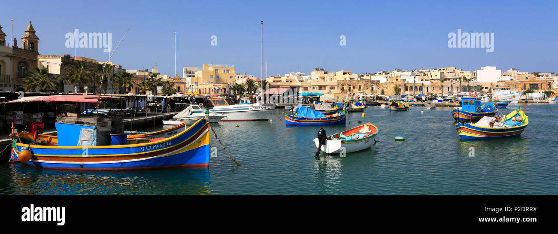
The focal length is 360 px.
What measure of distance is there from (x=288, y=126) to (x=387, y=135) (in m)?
12.0

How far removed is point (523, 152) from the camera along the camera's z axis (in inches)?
947

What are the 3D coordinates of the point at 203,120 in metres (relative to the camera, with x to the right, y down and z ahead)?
(-3.68, 0.19, 17.27)

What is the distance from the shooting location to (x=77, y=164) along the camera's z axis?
16984mm

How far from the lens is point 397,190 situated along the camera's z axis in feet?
48.0

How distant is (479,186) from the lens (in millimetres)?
15352

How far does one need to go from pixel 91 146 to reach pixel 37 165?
11.7 feet

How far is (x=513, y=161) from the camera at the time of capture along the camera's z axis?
2097cm

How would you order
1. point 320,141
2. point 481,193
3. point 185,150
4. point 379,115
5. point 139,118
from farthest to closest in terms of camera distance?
point 379,115, point 139,118, point 320,141, point 185,150, point 481,193

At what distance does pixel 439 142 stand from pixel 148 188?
2308 centimetres

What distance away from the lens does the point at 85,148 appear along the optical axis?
16.6 m

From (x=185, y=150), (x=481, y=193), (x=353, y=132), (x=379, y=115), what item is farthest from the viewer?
(x=379, y=115)

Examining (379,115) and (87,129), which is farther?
(379,115)

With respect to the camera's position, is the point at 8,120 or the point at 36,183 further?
the point at 8,120

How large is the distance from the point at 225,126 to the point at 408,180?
27.9m

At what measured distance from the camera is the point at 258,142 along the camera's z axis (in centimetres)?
2825

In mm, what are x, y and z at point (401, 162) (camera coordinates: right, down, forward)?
(7128, 2612, 20609)

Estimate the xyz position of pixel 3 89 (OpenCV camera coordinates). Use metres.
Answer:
(-25.96, -2.59, 33.47)

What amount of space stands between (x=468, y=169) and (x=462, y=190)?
4.64 meters

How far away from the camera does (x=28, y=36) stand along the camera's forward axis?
1674 inches

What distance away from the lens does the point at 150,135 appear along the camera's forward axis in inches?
814

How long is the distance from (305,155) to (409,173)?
6.88 metres
